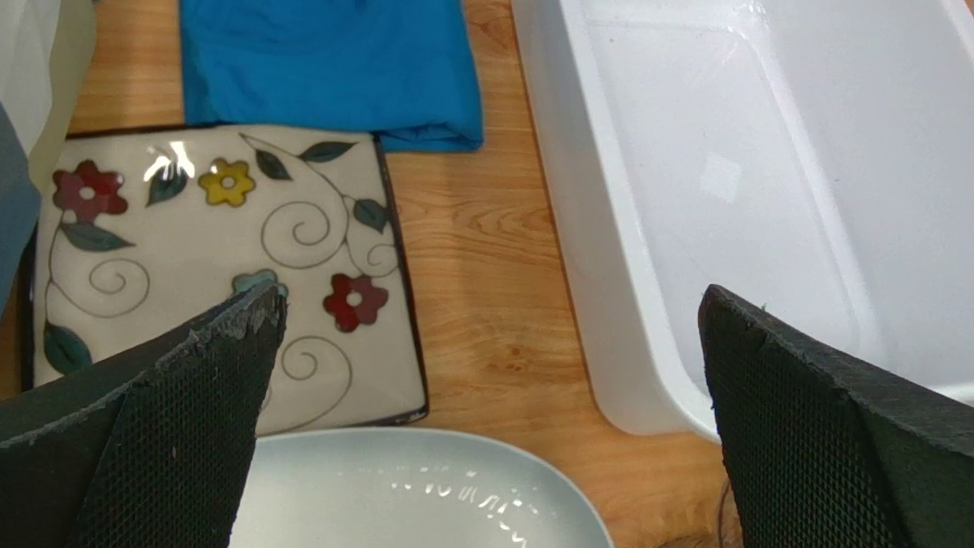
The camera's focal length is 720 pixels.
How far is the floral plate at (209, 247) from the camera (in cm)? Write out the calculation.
Real size ≈ 21.6 cm
Opposite edges: (34, 291), (407, 271)
Size in pixels = √((407 − 34)² + (291 − 271)²) = 374 px
Distance = focal length × real size / size in pixels = 720 × 21.6 / 374 = 41.6 cm
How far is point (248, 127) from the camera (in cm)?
48.6
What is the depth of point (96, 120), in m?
0.472
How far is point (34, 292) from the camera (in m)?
0.401
